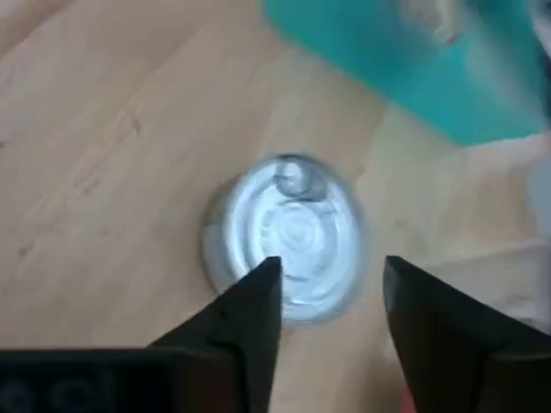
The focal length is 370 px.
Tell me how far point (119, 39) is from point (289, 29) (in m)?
0.109

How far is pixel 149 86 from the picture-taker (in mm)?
188

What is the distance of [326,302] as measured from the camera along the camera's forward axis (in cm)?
18.5

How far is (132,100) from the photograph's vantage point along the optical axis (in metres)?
0.182

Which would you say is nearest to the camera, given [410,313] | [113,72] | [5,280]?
[410,313]

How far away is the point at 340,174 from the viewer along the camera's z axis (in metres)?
0.248

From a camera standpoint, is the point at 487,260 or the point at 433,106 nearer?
the point at 433,106

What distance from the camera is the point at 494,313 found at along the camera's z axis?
2.63 inches

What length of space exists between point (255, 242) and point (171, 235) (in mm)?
42

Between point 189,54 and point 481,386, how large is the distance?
0.200 meters

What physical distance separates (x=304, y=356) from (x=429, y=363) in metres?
0.146

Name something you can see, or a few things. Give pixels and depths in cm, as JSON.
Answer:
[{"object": "lid", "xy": [288, 239], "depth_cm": 18.1}]

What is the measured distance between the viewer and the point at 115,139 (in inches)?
6.89

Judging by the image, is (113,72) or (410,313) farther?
(113,72)

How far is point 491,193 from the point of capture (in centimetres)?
35.3

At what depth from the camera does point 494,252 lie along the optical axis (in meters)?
0.337

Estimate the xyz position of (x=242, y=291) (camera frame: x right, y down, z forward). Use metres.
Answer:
(-0.007, 0.018, 0.080)

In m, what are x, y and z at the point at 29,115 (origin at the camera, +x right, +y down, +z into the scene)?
(-0.101, -0.038, 0.159)
